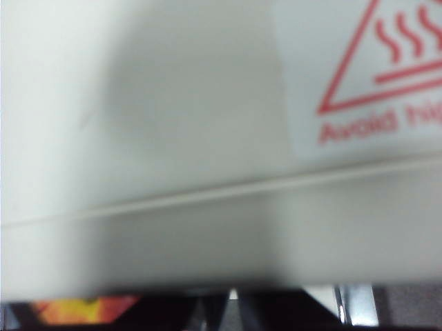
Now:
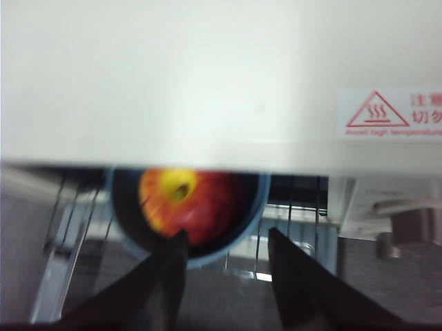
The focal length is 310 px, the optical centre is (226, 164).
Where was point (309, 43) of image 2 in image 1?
out of view
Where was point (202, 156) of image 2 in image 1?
out of view
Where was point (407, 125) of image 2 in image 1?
out of view
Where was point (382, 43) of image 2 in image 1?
out of view
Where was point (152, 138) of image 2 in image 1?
out of view
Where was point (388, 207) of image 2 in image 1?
out of view
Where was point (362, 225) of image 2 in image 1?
hidden
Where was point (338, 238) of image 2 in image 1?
hidden
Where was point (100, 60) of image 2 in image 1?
out of view
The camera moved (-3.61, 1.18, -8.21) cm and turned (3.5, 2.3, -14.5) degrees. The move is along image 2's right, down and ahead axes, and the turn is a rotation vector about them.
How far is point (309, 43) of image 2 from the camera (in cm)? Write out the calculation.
Match in image 1: out of view, so can't triangulate
Estimated depth ≈ 13.0 cm
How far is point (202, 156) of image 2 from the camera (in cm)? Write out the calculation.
Match in image 1: out of view, so can't triangulate
Estimated depth ≈ 12.9 cm
